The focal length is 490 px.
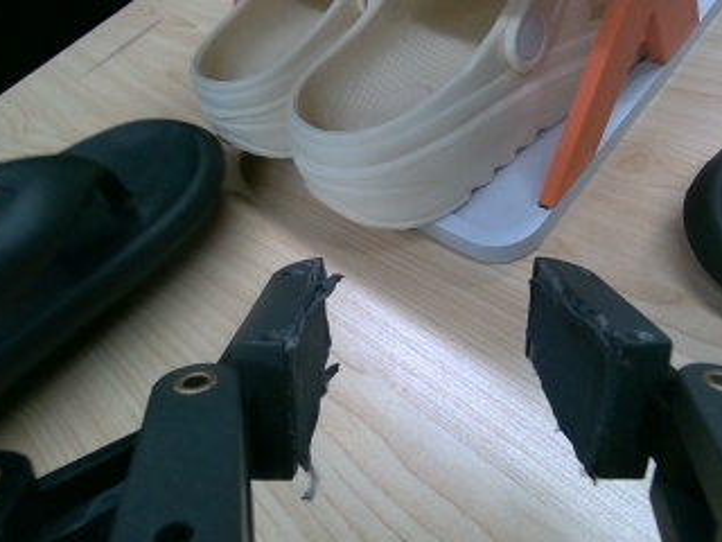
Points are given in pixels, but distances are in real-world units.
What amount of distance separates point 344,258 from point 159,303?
0.10 m

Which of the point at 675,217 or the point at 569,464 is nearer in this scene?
the point at 569,464

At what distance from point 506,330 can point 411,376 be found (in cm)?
4.2

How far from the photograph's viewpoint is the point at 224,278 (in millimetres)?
258

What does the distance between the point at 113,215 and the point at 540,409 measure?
0.21 m

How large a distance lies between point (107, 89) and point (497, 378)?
39.4 cm

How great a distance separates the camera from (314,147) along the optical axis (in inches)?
7.88

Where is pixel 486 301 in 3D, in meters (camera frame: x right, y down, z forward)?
(0.053, 0.013, 0.206)

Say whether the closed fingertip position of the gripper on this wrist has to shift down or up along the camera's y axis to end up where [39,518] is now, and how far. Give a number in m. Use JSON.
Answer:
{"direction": "down", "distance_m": 0.023}

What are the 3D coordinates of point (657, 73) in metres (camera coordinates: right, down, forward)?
(0.146, -0.097, 0.232)

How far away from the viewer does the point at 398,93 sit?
23.2cm

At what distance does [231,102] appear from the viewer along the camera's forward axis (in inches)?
9.65

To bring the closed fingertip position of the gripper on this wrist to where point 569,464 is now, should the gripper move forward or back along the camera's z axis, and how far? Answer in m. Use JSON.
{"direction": "forward", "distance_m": 0.051}

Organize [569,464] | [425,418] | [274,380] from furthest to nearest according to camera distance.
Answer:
1. [425,418]
2. [569,464]
3. [274,380]

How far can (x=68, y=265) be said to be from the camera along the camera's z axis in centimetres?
22.7

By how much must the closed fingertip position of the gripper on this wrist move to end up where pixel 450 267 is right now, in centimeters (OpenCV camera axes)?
(2.5, -0.8, 10.9)

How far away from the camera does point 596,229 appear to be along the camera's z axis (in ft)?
0.69

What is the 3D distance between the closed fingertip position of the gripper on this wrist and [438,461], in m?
0.09

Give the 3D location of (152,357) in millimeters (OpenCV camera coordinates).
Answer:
(-100, 42, 242)

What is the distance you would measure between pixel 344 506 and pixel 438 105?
0.15 metres

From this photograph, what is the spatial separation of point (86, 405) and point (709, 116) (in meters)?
0.33

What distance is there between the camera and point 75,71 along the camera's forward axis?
1.478 ft

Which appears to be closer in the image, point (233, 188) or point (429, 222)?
point (429, 222)

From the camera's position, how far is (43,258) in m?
0.20

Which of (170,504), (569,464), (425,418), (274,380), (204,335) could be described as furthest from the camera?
(204,335)

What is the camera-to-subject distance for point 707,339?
0.17 m

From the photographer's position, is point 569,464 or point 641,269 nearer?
point 569,464
